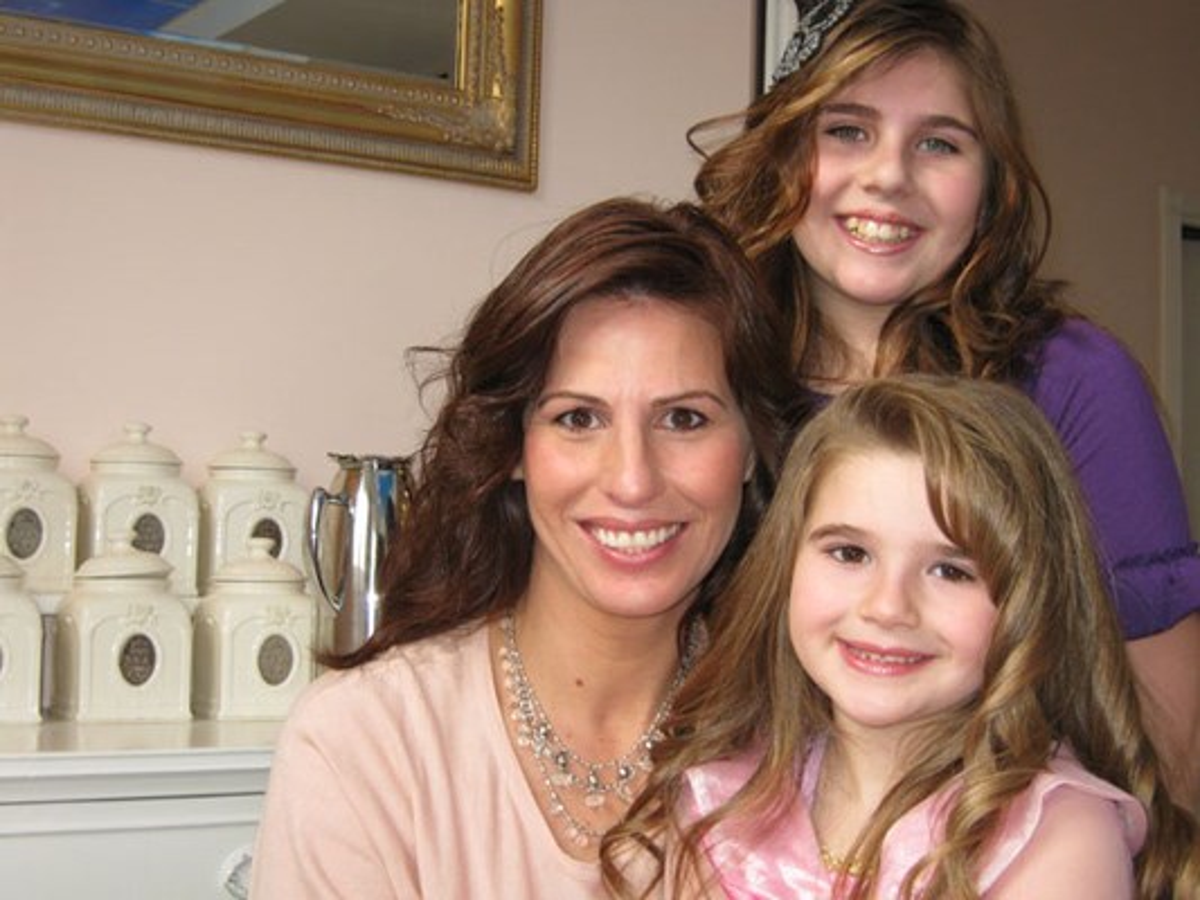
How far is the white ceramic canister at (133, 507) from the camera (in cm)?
219.3
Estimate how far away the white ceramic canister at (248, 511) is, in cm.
226.4
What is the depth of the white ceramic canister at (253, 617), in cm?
216.0
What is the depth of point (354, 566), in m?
2.164
